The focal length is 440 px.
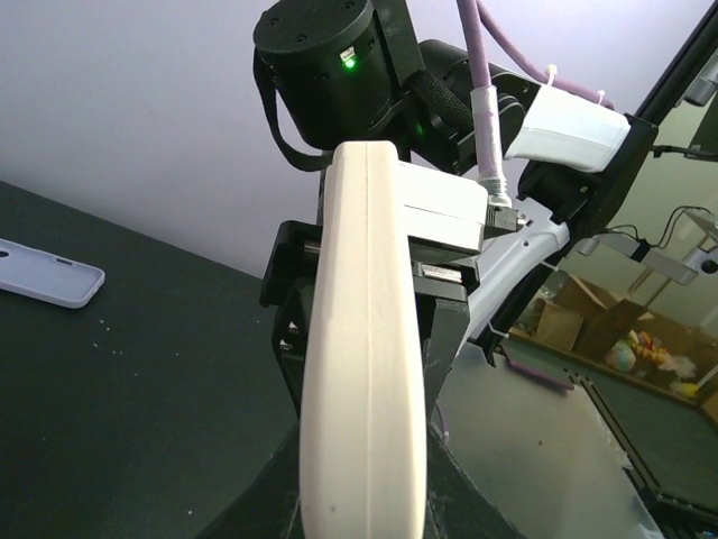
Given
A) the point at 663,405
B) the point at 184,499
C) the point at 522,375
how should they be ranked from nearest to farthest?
1. the point at 184,499
2. the point at 522,375
3. the point at 663,405

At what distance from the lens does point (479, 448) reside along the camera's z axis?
61.1cm

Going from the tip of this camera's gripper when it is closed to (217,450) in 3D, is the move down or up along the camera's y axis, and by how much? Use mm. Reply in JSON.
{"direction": "down", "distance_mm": 146}

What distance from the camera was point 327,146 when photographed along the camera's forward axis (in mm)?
231

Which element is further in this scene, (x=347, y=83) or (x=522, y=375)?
(x=522, y=375)

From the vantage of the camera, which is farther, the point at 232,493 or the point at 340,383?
the point at 232,493

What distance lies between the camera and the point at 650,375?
3349 millimetres

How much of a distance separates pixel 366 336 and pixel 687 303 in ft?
12.446

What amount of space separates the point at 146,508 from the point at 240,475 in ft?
0.288

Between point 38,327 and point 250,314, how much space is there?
256 mm

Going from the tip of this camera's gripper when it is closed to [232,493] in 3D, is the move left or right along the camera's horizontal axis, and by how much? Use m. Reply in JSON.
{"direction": "left", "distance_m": 0.120}

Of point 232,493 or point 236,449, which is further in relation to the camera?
point 236,449

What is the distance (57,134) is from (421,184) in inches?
29.86

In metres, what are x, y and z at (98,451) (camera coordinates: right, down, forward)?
(-0.234, 0.160, 0.388)

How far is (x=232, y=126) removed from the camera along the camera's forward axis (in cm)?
68.9

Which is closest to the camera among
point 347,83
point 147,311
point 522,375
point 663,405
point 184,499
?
point 347,83

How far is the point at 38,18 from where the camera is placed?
2.014 feet

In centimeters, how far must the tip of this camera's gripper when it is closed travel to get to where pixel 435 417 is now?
57.0

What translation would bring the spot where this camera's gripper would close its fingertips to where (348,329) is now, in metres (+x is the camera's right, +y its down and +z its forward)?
(-0.002, -0.024, -0.028)

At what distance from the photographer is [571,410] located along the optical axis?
0.811 m

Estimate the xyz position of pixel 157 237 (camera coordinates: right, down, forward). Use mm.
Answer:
(-356, -61, 769)

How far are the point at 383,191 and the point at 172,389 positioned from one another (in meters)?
0.464

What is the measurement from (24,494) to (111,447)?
0.069 meters

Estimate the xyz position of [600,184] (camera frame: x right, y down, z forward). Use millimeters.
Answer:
(230, -84, 419)

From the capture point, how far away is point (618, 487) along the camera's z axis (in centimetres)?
67.3

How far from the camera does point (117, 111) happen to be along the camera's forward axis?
0.673 metres

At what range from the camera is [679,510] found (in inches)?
26.00
